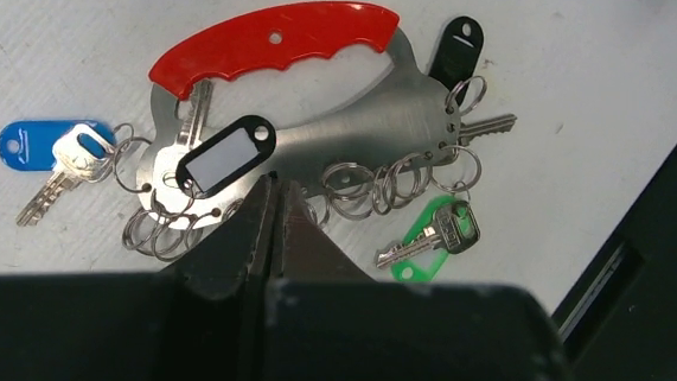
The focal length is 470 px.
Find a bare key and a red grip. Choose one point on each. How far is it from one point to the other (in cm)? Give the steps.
Bare key: at (446, 235), depth ~ 22.4 cm
Red grip: at (275, 37), depth ~ 21.6 cm
Gap across the image ~ 12.4 cm
Depth gap = 22.4 - 21.6 = 0.8 cm
Total distance = sqrt(gap across the image**2 + depth gap**2) = sqrt(12.4**2 + 0.8**2) = 12.4 cm
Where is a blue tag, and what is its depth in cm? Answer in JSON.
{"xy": [25, 141], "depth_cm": 20.3}
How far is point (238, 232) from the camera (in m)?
0.10
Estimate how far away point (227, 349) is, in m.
0.05
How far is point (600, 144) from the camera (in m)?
0.24
